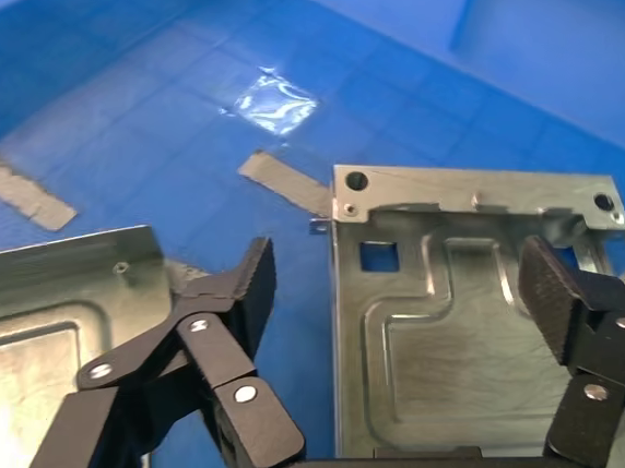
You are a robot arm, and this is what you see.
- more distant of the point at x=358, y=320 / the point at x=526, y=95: The point at x=526, y=95.
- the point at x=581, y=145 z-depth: 25 cm.
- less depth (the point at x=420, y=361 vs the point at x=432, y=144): The point at x=420, y=361.
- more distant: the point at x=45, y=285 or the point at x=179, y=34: The point at x=179, y=34.
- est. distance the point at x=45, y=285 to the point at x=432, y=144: 18 cm.
